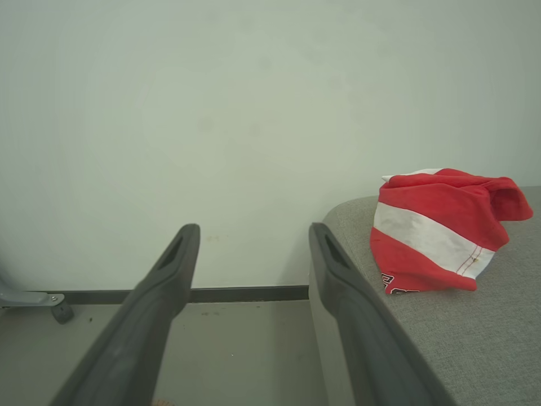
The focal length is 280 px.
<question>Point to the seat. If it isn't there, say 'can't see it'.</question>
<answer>column 524, row 332</answer>
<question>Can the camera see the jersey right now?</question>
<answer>yes</answer>
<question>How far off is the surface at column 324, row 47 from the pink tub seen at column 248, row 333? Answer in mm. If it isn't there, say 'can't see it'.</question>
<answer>can't see it</answer>
